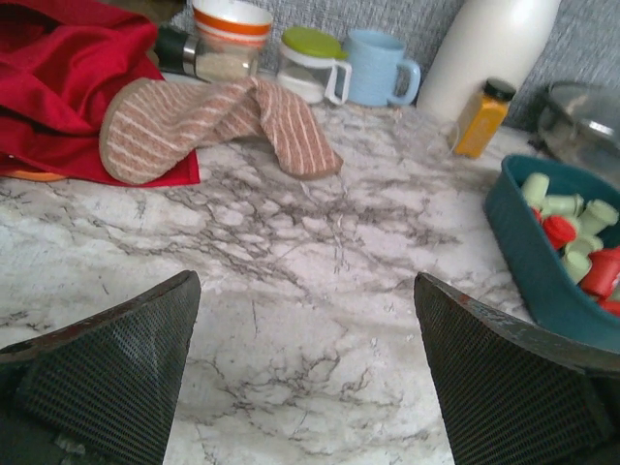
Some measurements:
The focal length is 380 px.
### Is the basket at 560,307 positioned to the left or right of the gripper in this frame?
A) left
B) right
B) right

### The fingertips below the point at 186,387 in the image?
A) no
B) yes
A) no

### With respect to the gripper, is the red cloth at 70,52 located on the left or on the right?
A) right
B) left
B) left

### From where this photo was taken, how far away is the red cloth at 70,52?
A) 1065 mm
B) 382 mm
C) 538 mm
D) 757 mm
B) 382 mm

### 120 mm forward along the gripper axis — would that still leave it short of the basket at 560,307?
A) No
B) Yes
A) No

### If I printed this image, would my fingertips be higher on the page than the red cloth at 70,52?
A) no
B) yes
A) no

